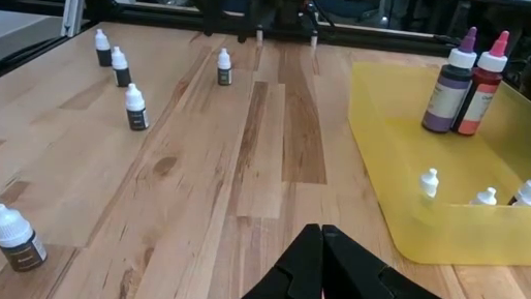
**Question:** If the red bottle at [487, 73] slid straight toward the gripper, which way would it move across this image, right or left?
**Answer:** left

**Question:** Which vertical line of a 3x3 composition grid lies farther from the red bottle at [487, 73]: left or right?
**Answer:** left

